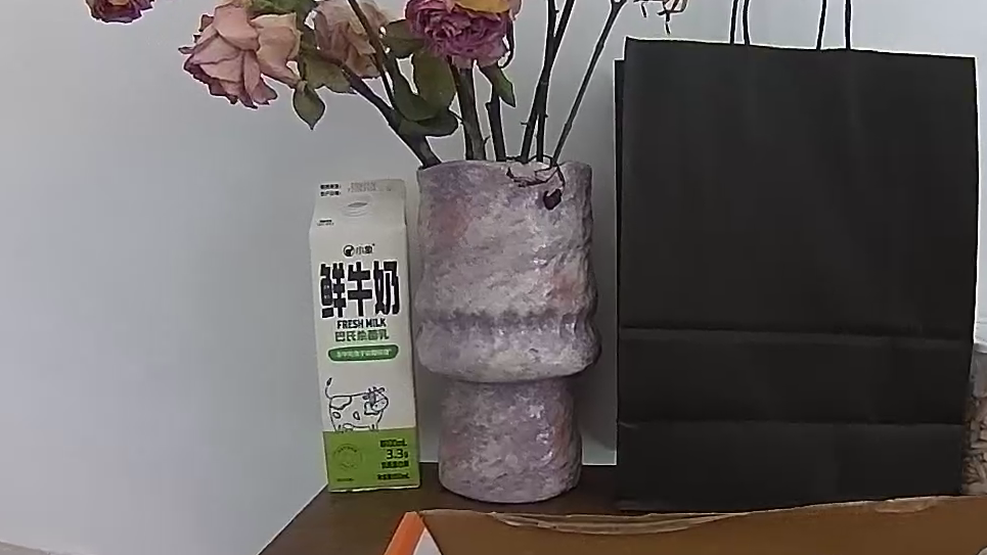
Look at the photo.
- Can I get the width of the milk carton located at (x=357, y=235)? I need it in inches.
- About 2.7 inches.
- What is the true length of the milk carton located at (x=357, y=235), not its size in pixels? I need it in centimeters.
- Looks like 23.1 centimeters.
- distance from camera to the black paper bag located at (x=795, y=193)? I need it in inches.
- That's 19.3 inches.
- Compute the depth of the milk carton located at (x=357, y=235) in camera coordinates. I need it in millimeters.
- Close to 530 millimeters.
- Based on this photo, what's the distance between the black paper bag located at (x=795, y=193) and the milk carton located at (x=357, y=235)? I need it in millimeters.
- 308 millimeters
